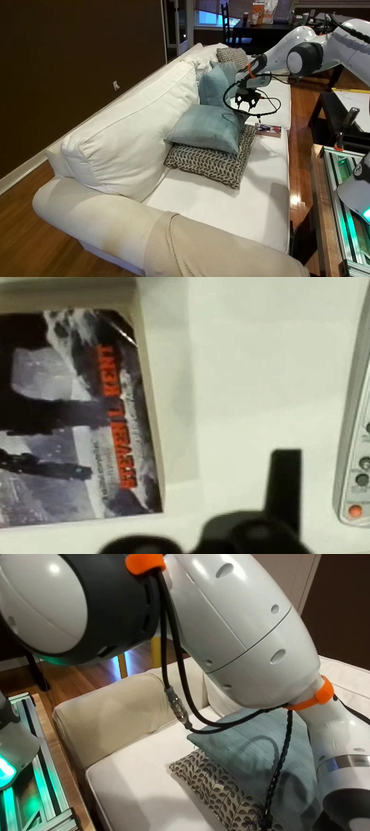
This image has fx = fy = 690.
Query: In three-dimensional space, how far apart are the spot at pixel (288,463) and the white sofa seat at (258,366)? (in centimetres) Tell me briefly.
Result: Around 18.0 cm.
Query: If I'm looking through this camera, how far away is the white sofa seat at (258,366)? (in centimetres) Tell me briefly.
Result: 33.0 cm or so.
Query: How far from the camera would you say the spot at pixel (85,512) is? (in centimetres) Tell me briefly.
Result: Close to 33.4 cm.
Query: Depth reading at the spot at pixel (160,455)? (in centimetres) Tell me briefly.
Result: Approximately 33.8 cm.
Query: How much distance separates the camera from the spot at pixel (98,463)? (in centimetres) Tell me briefly.
Result: I'd estimate 32.1 cm.
Query: What's the length of the vector from the spot at pixel (103,347) to the spot at pixel (98,463)? (in centimetres) Tell me briefly.
Result: The distance is about 5.7 cm.
